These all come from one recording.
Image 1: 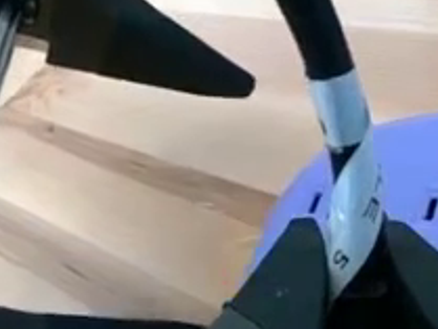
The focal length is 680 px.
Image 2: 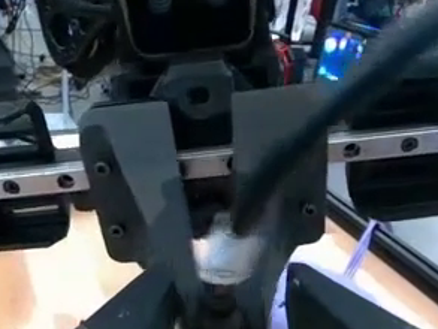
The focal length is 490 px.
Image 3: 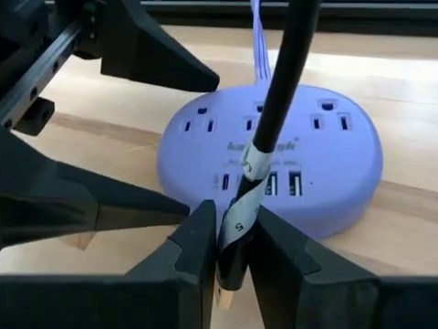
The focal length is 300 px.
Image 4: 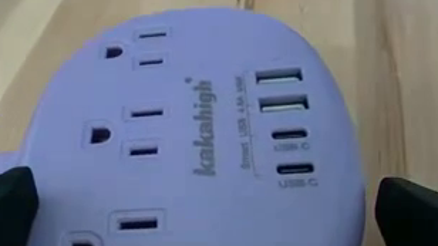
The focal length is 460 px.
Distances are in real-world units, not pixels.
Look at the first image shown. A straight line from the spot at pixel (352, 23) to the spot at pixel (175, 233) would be 119 millimeters long.
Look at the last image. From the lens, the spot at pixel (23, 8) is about 222 millimeters away.
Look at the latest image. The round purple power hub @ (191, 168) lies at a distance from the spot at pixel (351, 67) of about 87 millimeters.
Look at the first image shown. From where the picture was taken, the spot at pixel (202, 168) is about 265 millimeters away.
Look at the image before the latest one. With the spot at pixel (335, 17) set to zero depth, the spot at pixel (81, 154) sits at -41 millimeters.
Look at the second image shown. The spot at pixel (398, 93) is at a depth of 178 millimeters.
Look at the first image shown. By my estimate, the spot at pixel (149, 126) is 302 millimeters from the camera.
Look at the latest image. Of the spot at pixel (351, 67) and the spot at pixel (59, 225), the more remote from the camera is the spot at pixel (351, 67).
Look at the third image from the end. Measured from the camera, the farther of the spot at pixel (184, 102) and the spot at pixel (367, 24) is the spot at pixel (367, 24).
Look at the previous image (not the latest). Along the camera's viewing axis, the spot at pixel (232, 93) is 174 millimeters out.
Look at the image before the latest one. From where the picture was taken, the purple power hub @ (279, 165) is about 136 millimeters away.
